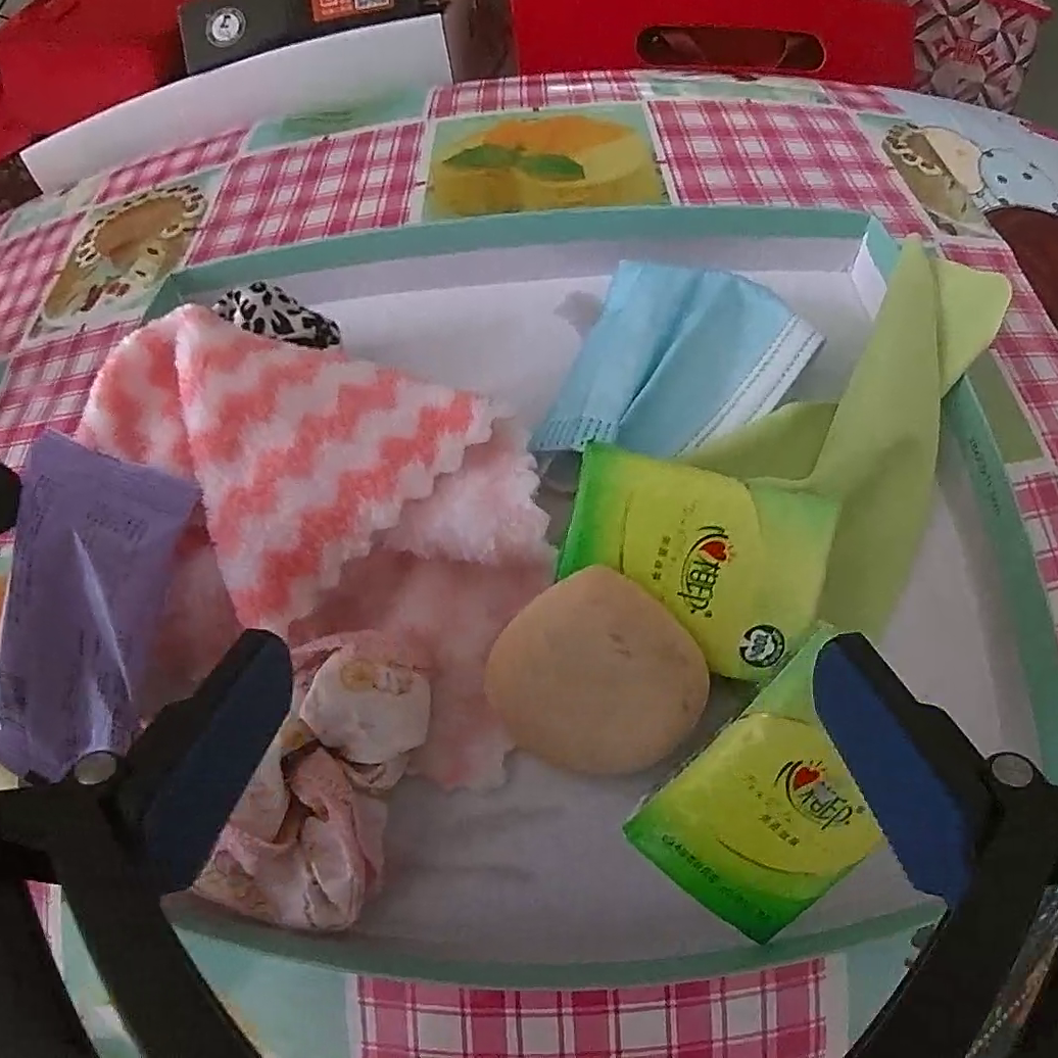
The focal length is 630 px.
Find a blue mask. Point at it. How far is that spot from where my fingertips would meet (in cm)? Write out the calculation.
Where the fingertips would meet: pixel (552, 623), depth ≈ 12.9 cm
Blue mask: pixel (679, 364), depth ≈ 18.3 cm
Ahead = object depth − fingertip depth = 18.3 − 12.9 = 5.4 cm
Right of the fingertips ≈ 3.8 cm
Down from the fingertips ≈ -6.2 cm
Distance = √(ahead² + right² + down²) = √(5.4² + 3.8² + (-6.2)²) = 9.1 cm
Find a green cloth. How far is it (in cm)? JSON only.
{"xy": [894, 384], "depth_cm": 16.6}
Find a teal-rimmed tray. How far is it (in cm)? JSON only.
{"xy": [975, 435], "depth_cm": 16.1}
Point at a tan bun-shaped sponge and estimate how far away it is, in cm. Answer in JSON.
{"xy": [597, 685], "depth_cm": 12.8}
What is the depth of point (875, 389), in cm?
16.6
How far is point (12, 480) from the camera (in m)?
0.129
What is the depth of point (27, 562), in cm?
12.2
